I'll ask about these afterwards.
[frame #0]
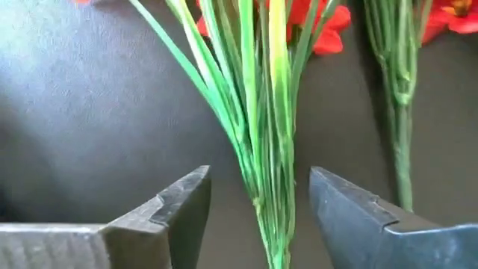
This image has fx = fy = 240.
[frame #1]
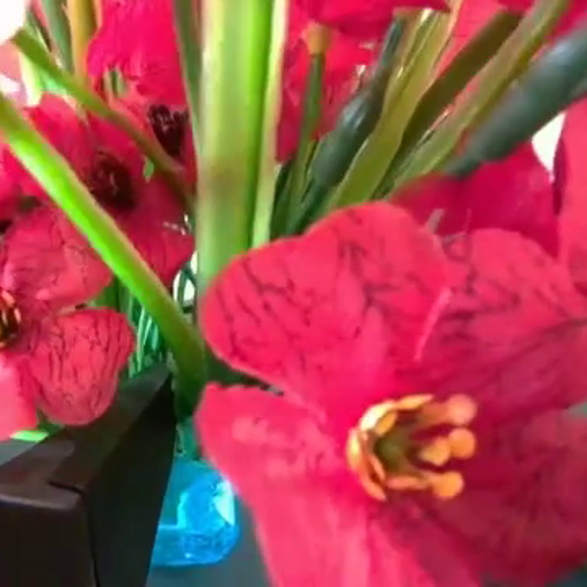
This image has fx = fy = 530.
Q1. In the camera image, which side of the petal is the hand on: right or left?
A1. Right

